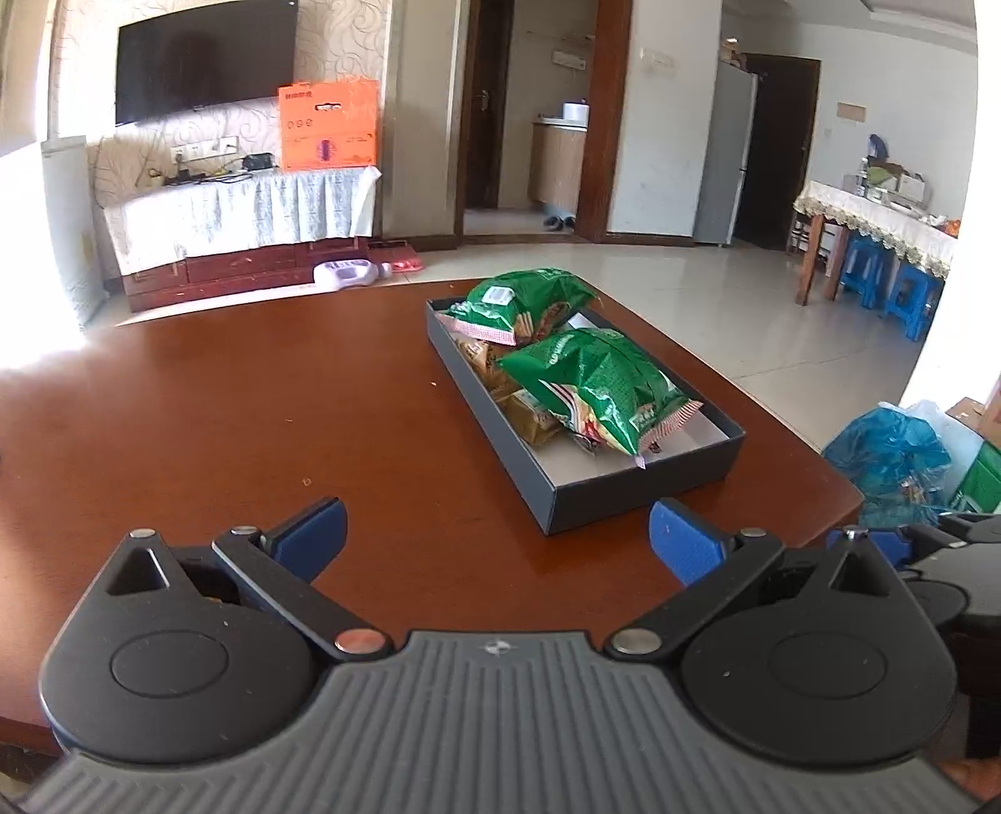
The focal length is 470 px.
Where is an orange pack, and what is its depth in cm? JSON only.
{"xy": [328, 119], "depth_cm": 151.0}
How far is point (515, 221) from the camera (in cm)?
314.6
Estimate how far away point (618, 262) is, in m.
2.49
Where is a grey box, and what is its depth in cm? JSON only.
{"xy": [568, 487], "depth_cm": 25.3}
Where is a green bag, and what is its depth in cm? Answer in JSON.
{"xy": [589, 377], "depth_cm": 29.7}
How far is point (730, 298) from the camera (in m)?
2.16
